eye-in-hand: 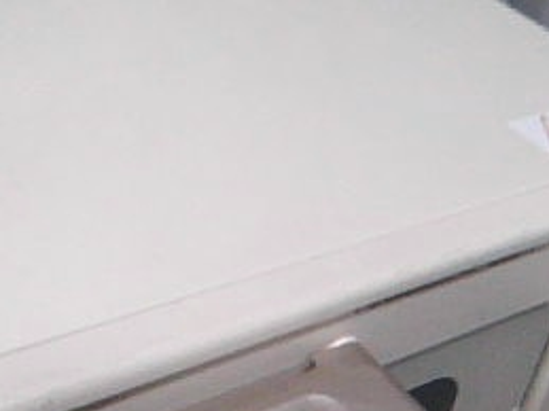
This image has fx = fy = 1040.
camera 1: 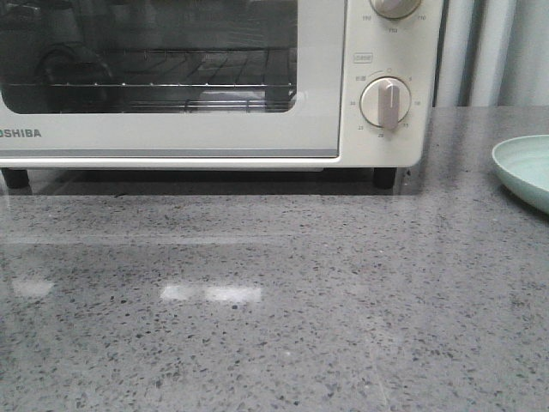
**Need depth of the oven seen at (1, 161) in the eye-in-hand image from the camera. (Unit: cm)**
23.6 cm

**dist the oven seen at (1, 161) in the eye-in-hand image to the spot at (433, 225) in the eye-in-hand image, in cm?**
9.9 cm

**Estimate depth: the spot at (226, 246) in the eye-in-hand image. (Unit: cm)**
22.1 cm

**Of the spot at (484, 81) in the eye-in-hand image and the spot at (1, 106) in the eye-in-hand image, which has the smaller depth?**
the spot at (1, 106) in the eye-in-hand image

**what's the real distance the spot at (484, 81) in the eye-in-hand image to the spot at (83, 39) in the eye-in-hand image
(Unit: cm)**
11.5 cm

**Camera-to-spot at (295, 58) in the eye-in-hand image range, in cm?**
29.9 cm

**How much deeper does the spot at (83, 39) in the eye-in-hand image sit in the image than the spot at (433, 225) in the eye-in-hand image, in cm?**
5.2 cm

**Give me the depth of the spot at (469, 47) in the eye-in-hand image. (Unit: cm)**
32.1 cm

